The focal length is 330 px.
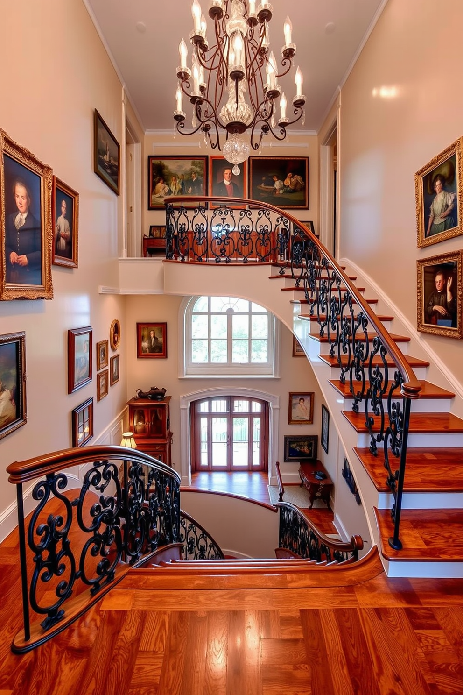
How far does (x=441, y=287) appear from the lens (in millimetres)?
2920

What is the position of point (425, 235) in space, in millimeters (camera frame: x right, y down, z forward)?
(1866, -1073, 3168)

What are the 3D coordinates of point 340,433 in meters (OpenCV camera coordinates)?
(0.92, 0.73, 2.80)

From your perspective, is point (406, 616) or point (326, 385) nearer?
point (406, 616)

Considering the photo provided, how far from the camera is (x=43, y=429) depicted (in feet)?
10.3

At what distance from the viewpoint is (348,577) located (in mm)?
1872

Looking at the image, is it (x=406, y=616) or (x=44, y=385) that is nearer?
(x=406, y=616)

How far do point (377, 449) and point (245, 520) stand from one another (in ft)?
14.7

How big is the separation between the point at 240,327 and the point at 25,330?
16.9ft

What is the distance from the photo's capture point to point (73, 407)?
3869 millimetres

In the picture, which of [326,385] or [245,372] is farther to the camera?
[245,372]

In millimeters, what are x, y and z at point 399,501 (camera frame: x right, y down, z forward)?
(958, 876, 1879)

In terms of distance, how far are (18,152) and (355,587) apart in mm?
3667

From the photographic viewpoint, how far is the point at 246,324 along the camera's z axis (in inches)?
296

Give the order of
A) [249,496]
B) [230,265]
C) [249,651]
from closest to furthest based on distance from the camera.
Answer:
[249,651] → [230,265] → [249,496]

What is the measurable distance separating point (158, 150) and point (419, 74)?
5.25 metres

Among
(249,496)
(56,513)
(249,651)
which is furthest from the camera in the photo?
(249,496)

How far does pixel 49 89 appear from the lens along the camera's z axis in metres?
3.08

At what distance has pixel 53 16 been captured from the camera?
315cm

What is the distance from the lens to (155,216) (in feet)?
23.2

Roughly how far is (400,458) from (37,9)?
4.52 metres

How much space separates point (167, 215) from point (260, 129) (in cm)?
397

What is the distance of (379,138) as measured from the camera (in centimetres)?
421
